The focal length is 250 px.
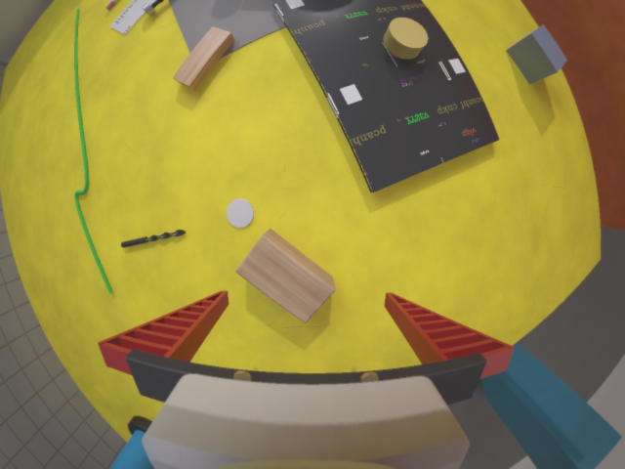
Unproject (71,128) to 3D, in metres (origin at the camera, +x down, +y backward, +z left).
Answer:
(-0.137, -0.185, 0.310)

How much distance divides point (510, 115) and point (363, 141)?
18.3 centimetres

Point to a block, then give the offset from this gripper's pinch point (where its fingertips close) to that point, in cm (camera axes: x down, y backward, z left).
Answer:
(286,276), offset (-0.7, -4.1, 1.5)

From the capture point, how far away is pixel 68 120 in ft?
0.60

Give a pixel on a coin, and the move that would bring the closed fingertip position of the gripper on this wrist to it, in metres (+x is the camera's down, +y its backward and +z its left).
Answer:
[239,213], offset (-0.055, -0.066, 0.058)

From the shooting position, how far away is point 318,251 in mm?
208

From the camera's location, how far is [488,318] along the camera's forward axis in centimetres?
22.0

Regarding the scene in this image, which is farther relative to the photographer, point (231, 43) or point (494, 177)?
point (494, 177)

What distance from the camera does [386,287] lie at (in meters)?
0.21

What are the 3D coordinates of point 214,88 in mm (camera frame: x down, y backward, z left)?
(-133, -184, 90)

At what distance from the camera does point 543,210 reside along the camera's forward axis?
199mm

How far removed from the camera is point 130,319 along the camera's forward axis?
0.22 meters

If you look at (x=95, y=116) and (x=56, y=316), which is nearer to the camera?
(x=95, y=116)

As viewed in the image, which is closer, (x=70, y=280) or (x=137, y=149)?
(x=137, y=149)

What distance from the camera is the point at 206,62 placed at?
0.17m

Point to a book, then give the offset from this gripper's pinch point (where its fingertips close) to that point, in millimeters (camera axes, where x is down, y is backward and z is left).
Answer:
[388,89], offset (-158, -38, -66)

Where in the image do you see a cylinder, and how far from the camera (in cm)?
(405,38), 14.5 cm

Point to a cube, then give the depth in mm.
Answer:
[525, 62], 155 mm

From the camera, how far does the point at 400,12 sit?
15.7 centimetres

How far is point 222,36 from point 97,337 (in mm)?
401

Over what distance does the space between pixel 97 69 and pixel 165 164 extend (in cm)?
19.8

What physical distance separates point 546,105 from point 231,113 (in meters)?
0.37
